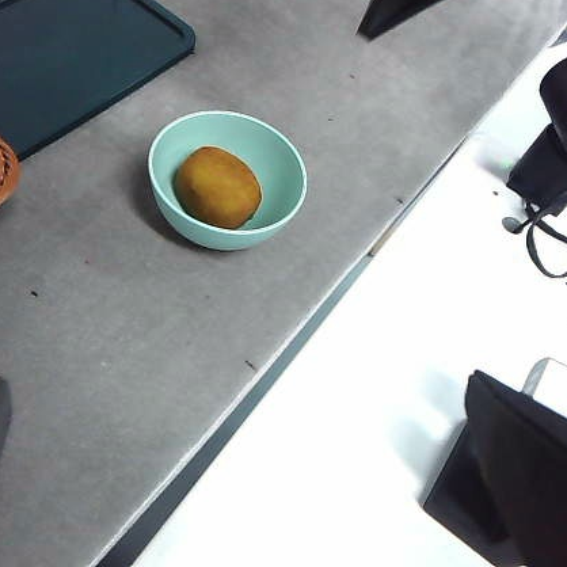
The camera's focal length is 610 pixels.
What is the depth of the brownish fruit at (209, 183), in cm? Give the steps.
Real size ≈ 6.8 cm
Edge pixels: (180, 166), (256, 211)
Apparent size = √((256 - 180)² + (211 - 166)²) = 88 px
Distance = focal length × real size / apparent size = 610 × 6.8 / 88 = 47.1 cm
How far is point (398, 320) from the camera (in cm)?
48.0
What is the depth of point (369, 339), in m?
0.465
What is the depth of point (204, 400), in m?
0.412
